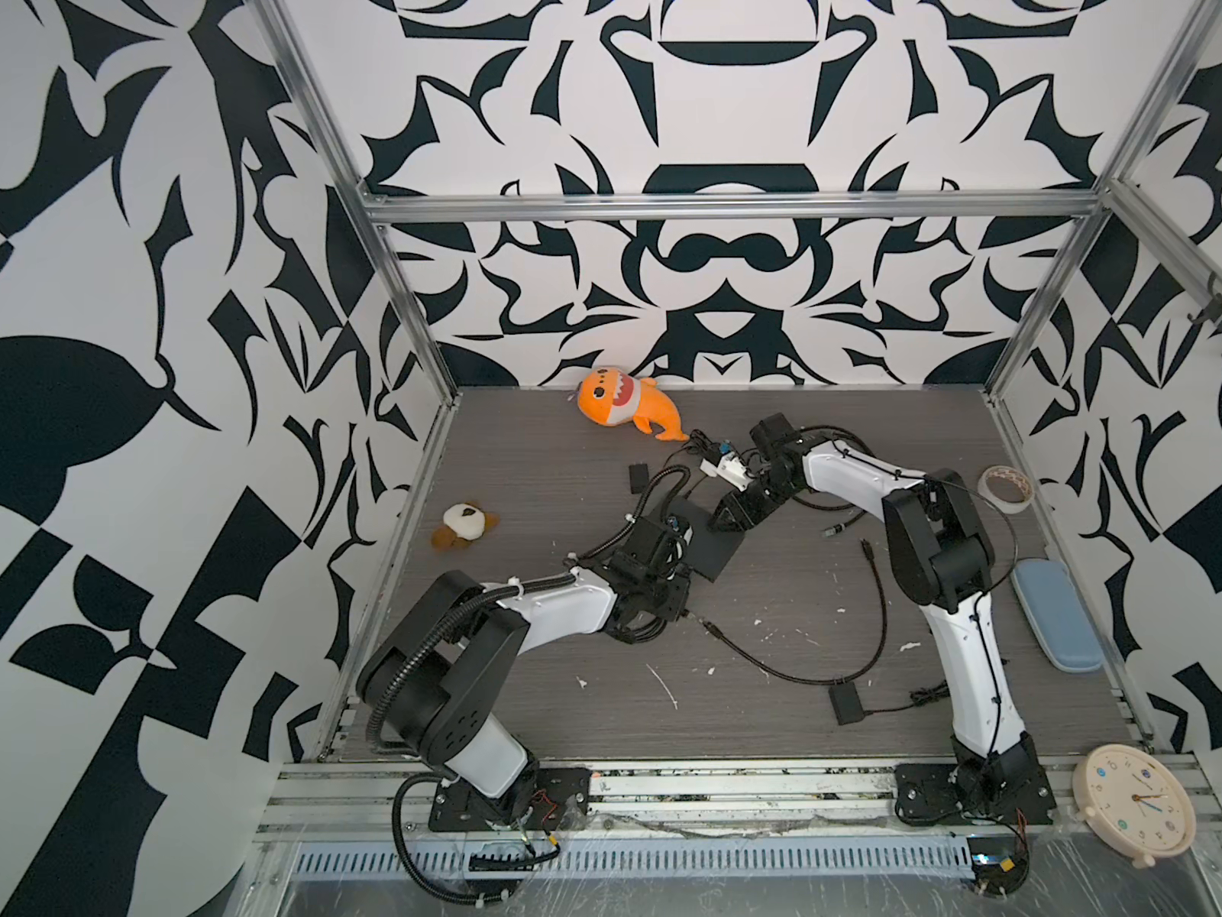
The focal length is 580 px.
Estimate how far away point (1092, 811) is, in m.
0.71
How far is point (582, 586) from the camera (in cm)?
62.5
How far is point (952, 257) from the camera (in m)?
1.06
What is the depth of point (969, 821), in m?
0.74
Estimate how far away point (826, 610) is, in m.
0.93
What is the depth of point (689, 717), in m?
0.82
